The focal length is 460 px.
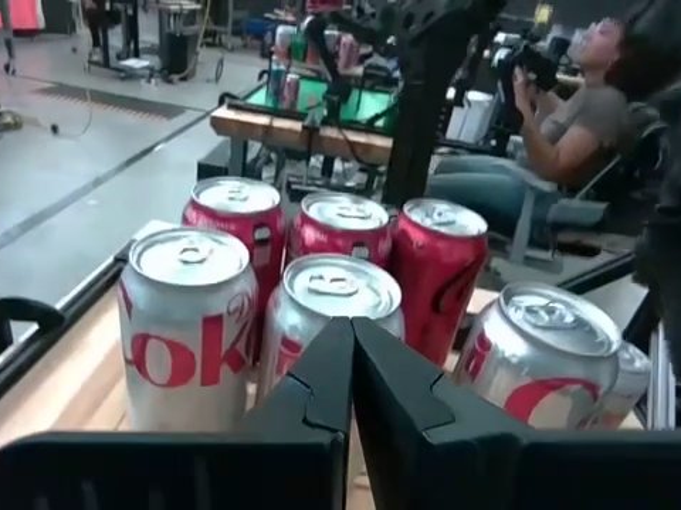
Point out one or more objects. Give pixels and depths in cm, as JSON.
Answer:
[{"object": "cans", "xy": [336, 293], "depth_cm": 20.6}, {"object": "table", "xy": [344, 143], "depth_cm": 156.5}]

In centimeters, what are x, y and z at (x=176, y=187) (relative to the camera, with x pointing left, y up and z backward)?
(107.5, 44.2, -294.7)

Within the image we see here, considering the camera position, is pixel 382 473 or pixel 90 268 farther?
pixel 90 268

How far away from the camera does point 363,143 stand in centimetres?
156.0

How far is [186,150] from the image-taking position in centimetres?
356.1

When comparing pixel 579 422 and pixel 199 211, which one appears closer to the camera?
pixel 579 422

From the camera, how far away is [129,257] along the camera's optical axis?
199 millimetres

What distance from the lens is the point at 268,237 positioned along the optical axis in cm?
27.1

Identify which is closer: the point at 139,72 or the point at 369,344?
the point at 369,344

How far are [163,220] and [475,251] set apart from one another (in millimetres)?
2506

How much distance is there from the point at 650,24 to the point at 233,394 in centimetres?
37.3

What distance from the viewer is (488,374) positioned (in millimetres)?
216

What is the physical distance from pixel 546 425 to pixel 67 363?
0.499 m

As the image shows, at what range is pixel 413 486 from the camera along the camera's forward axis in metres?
0.063

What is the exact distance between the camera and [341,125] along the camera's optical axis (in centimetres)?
164.8

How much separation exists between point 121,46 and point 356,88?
4.462 metres

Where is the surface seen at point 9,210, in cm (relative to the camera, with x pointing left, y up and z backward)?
(178.6, 24.2, -234.8)

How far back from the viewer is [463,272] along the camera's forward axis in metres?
0.288
